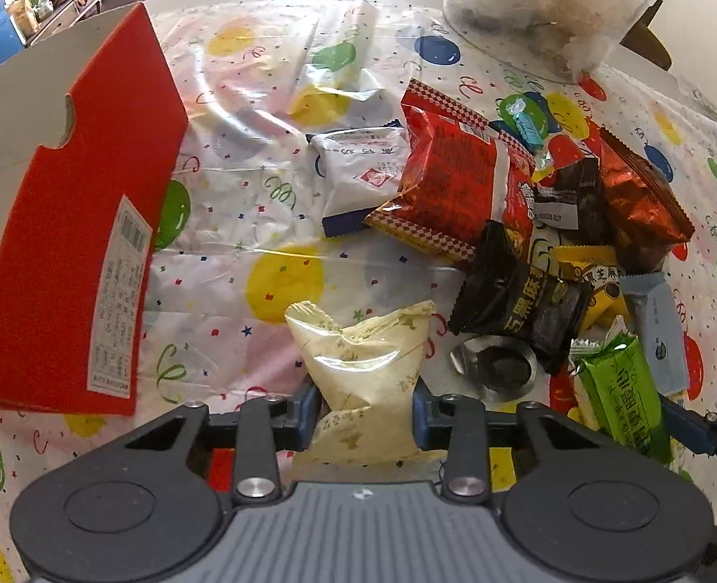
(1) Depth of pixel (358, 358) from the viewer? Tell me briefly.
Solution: 5.3 inches.
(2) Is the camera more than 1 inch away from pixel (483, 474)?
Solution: yep
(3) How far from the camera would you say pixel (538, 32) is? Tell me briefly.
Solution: Approximately 10.1 inches.
